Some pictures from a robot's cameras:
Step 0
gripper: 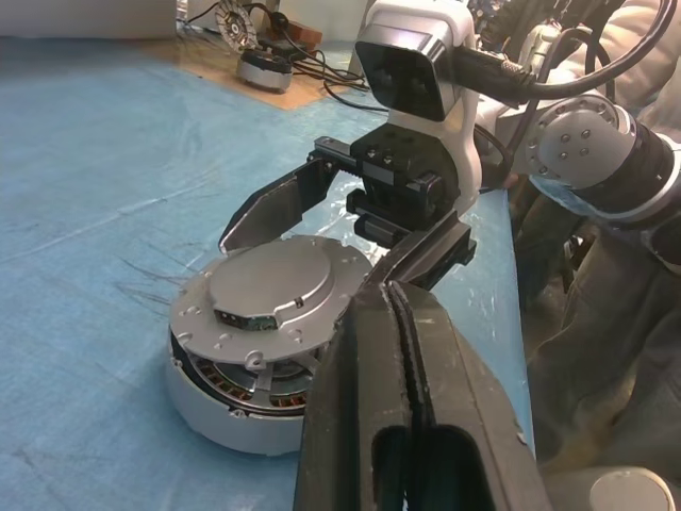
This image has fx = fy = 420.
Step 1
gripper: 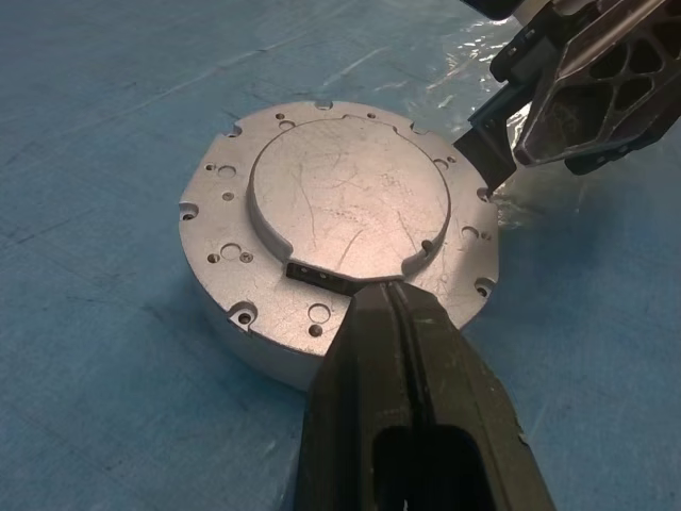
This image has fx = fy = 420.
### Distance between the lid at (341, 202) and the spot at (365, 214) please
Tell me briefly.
7 millimeters or so.

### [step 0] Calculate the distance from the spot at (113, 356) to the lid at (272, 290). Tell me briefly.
Around 97 millimeters.

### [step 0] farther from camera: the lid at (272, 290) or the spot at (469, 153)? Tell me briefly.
It would be the spot at (469, 153).

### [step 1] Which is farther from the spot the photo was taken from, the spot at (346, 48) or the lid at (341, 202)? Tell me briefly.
The spot at (346, 48), by depth.

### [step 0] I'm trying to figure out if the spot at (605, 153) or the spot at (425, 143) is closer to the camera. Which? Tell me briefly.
The spot at (425, 143), by the look of it.

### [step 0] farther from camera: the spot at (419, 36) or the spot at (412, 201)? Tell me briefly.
The spot at (412, 201) is farther.

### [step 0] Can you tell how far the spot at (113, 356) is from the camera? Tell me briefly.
Close to 204 millimeters.

